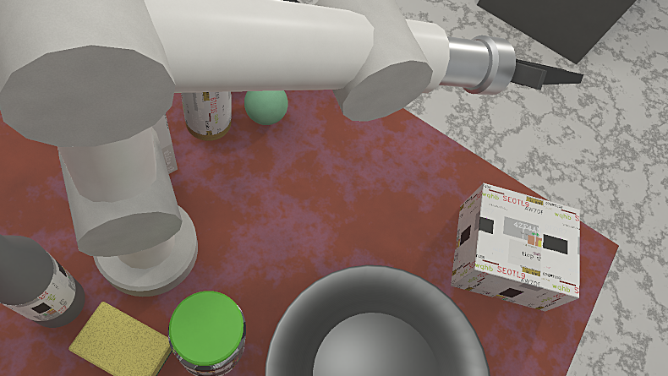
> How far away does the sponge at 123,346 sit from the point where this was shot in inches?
about 21.3 inches
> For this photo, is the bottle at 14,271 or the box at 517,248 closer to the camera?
the bottle
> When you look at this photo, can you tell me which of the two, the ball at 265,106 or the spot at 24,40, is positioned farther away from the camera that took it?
the ball at 265,106
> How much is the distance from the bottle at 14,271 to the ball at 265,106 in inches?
about 14.0 inches
